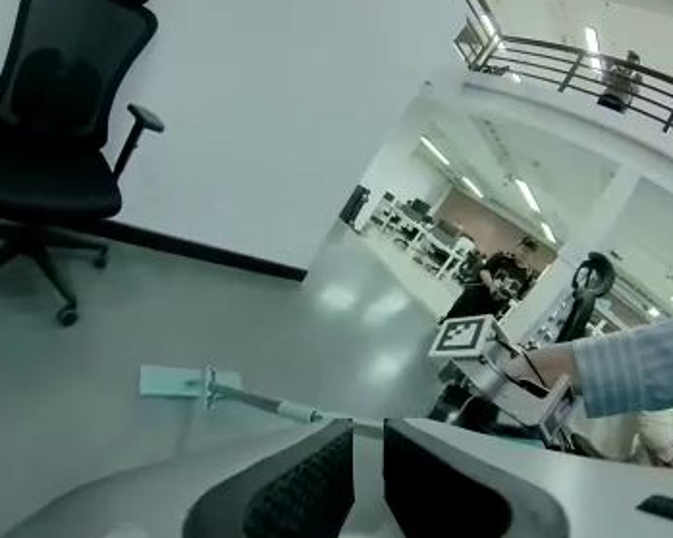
How far back from the lens is point (x=161, y=218)?

143.5 centimeters

what is distance of point (x=384, y=402) to the camera

148.6 centimeters

What distance is point (x=257, y=58) from the camera at?

118.4 centimeters

If I'm looking through this camera, how far away is point (x=332, y=390)?

136.7 centimeters

